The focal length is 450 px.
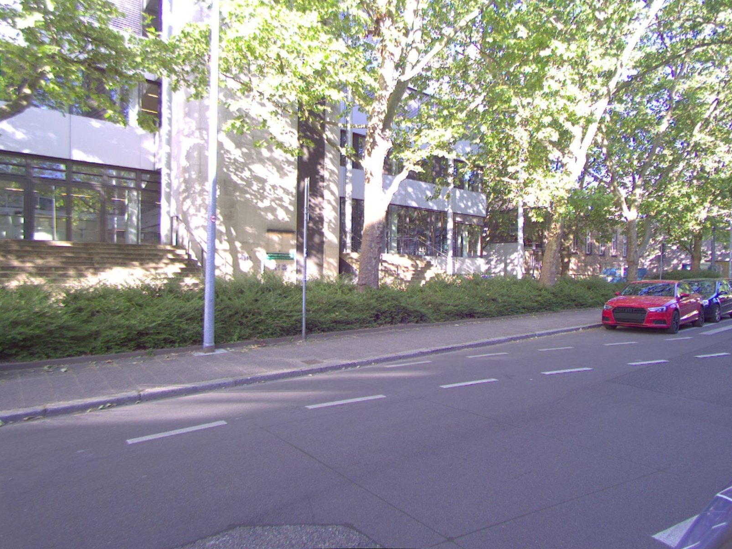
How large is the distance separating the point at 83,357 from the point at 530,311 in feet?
41.6

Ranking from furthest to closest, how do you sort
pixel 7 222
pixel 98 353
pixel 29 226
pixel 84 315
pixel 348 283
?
pixel 7 222, pixel 29 226, pixel 348 283, pixel 84 315, pixel 98 353

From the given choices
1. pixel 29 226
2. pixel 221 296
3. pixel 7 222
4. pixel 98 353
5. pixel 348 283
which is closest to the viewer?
pixel 98 353

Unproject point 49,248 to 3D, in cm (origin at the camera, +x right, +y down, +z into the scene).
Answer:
(-950, -76, 1364)

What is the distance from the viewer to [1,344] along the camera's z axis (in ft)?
21.0

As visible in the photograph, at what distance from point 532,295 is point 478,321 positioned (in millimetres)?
3791

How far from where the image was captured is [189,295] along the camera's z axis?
9214 mm

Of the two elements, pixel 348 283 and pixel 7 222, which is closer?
pixel 348 283

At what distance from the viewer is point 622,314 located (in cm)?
1248

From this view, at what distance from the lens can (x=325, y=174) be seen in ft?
63.6

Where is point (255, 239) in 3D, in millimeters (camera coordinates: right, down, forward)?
(-4229, -1287, 17420)

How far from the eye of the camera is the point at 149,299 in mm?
8892

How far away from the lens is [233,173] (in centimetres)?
1679

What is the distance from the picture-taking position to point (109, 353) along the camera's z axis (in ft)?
23.5

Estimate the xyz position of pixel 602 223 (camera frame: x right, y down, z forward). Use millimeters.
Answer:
(24181, -4959, 46370)

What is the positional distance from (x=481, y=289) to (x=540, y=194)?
11.5 feet

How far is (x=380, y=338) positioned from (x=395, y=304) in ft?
5.61

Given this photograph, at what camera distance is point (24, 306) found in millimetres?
6957

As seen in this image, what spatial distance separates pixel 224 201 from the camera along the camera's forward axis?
1661 cm

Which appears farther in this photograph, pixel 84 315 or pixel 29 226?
pixel 29 226

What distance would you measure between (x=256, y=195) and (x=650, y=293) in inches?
531

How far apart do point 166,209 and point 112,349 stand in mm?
9996

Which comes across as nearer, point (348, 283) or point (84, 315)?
point (84, 315)
